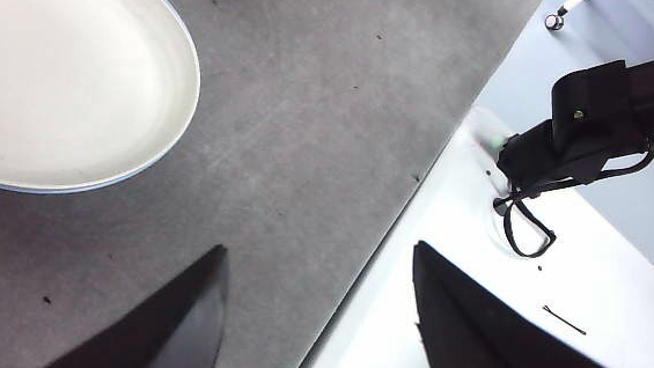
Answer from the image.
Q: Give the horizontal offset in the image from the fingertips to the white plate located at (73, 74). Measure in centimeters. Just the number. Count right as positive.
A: -17.3
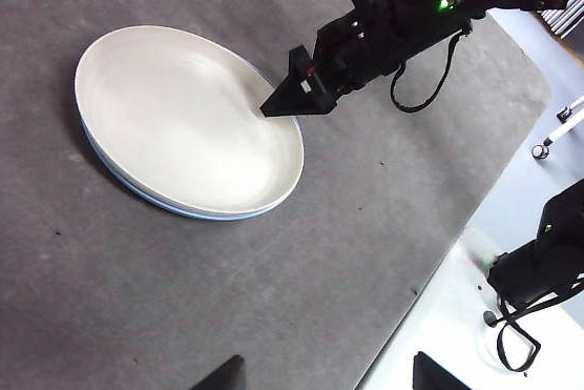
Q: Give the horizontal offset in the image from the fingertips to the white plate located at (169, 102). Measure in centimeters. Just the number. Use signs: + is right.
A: -15.2
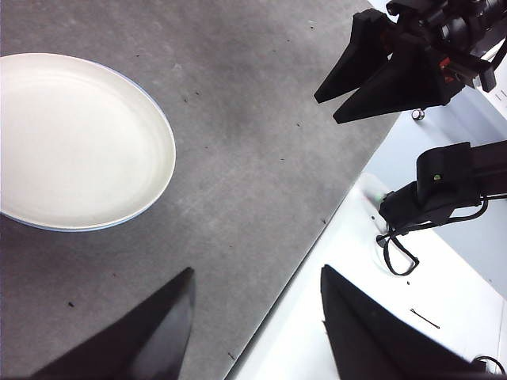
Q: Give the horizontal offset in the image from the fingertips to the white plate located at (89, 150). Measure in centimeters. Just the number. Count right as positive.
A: -17.2
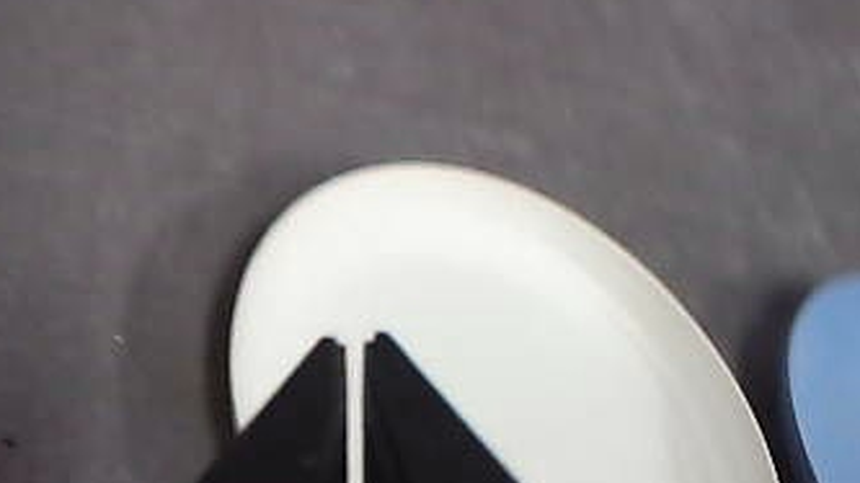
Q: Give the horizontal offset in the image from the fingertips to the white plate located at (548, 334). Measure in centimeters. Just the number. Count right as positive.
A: +7.0
